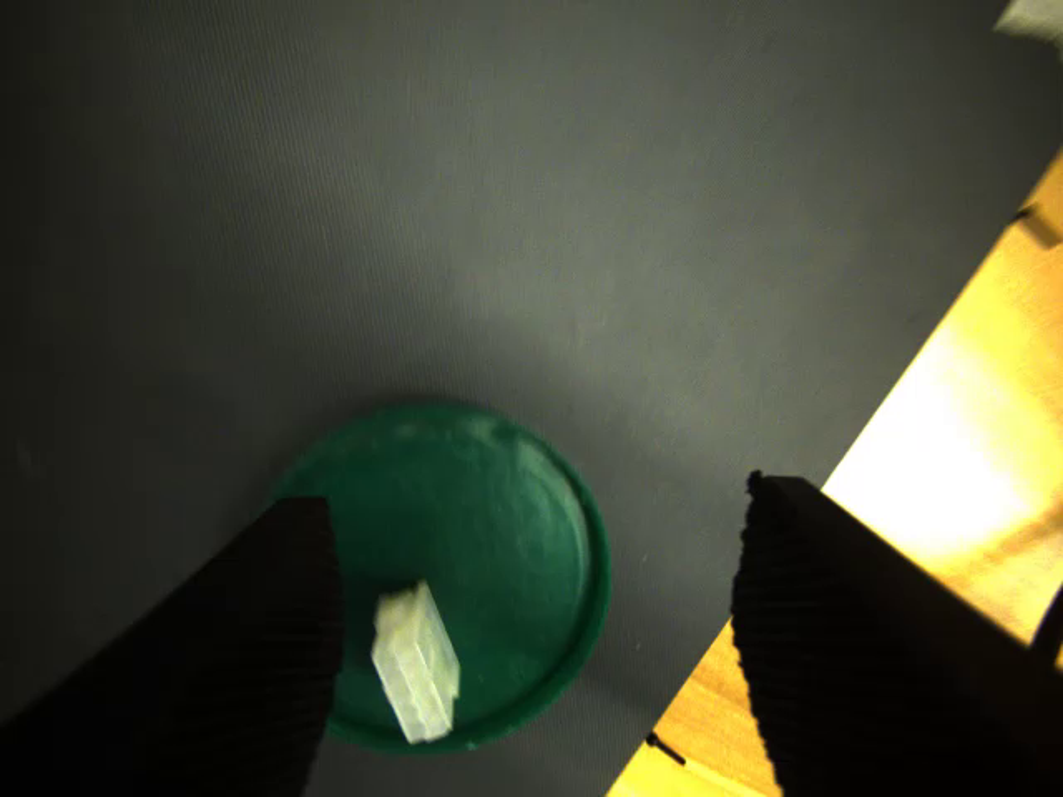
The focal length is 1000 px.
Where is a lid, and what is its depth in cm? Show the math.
Location: (500, 515)
Endpoints: (415, 403), (491, 740)
Size in the image = √((491 − 415)² + (740 − 403)²) = 345 px
Actual size ≈ 7.6 cm
Distance = focal length × actual size ÷ size in the image = 1000 × 7.6 ÷ 345 = 22.0 cm
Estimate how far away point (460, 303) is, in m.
0.205
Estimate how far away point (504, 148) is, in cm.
19.7
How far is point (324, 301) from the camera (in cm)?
20.2
